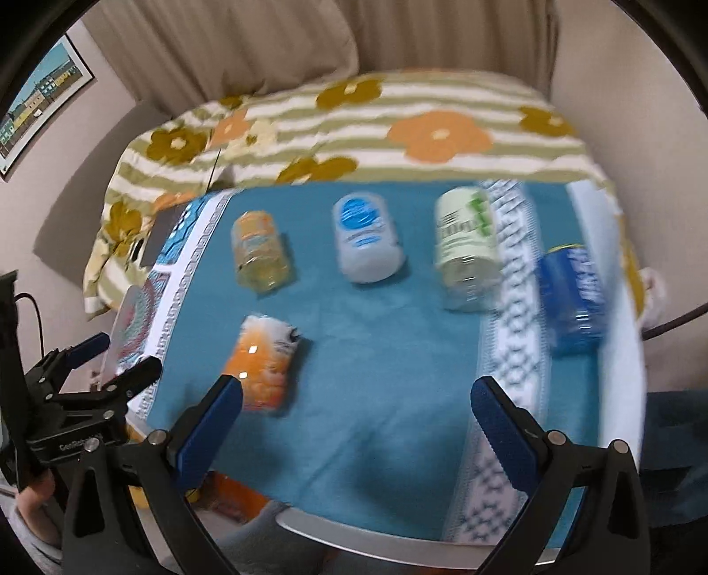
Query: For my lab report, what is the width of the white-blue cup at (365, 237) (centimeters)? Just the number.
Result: 5.8
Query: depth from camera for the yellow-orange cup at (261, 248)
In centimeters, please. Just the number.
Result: 26.9
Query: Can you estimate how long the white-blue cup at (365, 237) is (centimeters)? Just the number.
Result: 9.3
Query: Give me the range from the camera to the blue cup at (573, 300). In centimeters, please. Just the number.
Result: 17.1
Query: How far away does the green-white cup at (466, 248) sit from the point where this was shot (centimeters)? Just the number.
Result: 20.8
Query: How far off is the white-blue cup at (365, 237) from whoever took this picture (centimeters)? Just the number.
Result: 23.5
